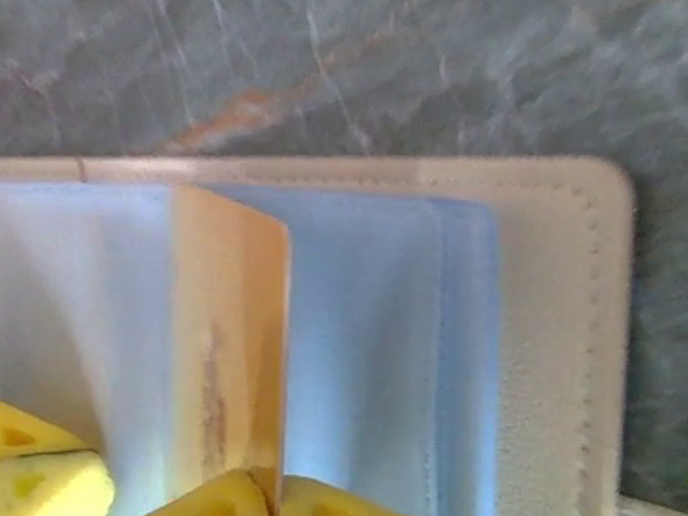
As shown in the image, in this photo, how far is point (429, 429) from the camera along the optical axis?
0.341ft

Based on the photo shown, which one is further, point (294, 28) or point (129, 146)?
point (129, 146)

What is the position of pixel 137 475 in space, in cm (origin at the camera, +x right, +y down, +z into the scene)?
(-3.9, 4.1, 13.7)

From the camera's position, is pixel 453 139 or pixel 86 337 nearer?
pixel 453 139

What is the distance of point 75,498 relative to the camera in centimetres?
12.6

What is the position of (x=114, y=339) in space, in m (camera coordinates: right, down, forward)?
(-0.045, 0.016, 0.139)

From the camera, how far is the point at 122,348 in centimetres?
13.8

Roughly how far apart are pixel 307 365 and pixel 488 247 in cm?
3.3

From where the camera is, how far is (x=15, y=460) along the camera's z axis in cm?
12.3

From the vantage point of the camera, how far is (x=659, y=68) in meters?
0.086

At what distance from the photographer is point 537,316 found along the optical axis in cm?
9.6

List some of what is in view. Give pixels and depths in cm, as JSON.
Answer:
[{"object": "gold credit card", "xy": [236, 341], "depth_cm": 11.5}]

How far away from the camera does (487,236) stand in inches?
3.85

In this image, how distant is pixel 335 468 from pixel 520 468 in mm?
27

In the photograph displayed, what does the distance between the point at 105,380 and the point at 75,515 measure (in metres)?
0.026

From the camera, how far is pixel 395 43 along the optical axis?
10.4 cm

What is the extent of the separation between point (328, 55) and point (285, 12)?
11mm
